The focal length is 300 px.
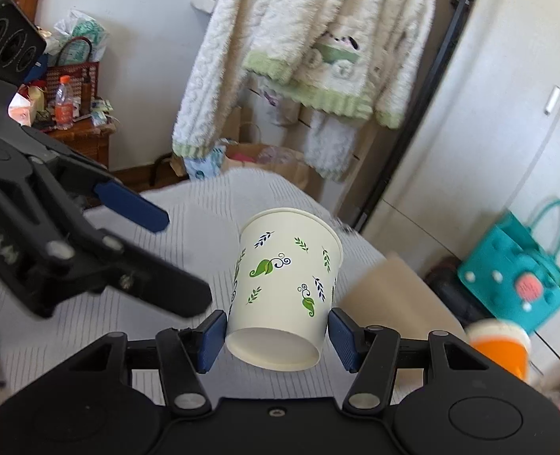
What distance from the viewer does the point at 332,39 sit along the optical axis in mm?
553

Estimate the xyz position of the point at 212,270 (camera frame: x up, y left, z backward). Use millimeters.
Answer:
(-40, 63, -269)

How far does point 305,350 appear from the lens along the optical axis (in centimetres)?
12.4

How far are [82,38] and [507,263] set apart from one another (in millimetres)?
1463

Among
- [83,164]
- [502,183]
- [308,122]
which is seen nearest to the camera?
[83,164]

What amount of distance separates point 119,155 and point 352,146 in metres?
1.06

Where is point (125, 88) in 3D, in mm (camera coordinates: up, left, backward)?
(621, 669, -1062)

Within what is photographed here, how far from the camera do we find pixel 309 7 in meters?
0.47

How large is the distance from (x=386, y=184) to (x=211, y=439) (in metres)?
0.97

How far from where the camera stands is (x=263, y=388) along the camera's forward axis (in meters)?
0.20

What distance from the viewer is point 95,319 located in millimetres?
192

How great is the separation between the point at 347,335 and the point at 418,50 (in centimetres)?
87.1

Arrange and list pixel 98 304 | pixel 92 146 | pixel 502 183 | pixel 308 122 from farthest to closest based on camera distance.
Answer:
pixel 308 122 → pixel 92 146 → pixel 502 183 → pixel 98 304

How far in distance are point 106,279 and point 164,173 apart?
1467 mm

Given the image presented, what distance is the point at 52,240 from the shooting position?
6.5 centimetres

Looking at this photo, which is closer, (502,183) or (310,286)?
(310,286)

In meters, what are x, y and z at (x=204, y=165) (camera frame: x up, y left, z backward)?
(0.251, 0.302, -1.145)

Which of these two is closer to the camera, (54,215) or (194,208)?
(54,215)

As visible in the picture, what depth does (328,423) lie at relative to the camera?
0.05m

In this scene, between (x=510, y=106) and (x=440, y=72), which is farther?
(x=440, y=72)

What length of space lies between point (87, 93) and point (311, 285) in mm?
1035

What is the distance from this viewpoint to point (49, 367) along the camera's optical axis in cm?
14.5

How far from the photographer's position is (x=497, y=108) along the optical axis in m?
0.62
